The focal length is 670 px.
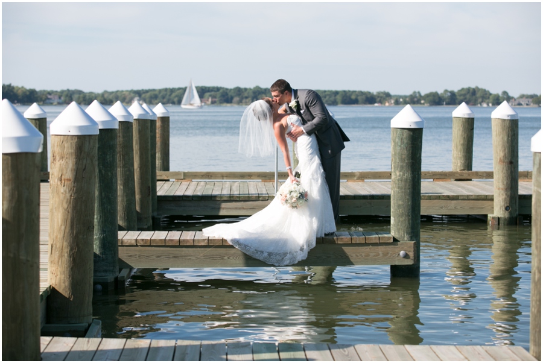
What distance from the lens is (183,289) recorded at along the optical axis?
7496 mm

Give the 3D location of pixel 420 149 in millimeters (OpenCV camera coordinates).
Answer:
(1527, -324, 6879)

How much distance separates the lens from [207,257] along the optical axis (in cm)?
681

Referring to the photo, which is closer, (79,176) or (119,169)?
(79,176)

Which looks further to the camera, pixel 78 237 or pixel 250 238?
pixel 250 238

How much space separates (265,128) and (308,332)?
7.20ft

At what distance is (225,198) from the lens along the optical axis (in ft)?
34.6

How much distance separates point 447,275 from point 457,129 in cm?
488

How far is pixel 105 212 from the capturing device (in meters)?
6.60

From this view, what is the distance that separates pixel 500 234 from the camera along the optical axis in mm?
10266

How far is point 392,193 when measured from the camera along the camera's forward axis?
23.0 ft

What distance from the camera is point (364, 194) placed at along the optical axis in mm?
10695

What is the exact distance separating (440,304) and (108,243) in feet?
11.2

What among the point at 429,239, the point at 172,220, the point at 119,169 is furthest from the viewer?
the point at 172,220

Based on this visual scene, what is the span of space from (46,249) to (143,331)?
172cm

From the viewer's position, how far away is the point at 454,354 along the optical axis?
4344 millimetres

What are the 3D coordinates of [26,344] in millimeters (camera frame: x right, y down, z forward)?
(-1454, 964, 3986)

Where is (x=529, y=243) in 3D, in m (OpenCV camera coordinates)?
(3.72, 0.90, 9.70)

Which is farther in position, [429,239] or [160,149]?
[160,149]

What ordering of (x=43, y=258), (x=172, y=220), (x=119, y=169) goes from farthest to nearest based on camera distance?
(x=172, y=220) > (x=119, y=169) > (x=43, y=258)

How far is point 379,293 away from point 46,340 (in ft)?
12.5

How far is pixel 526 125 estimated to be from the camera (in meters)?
69.8

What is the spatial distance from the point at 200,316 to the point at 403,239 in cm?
223
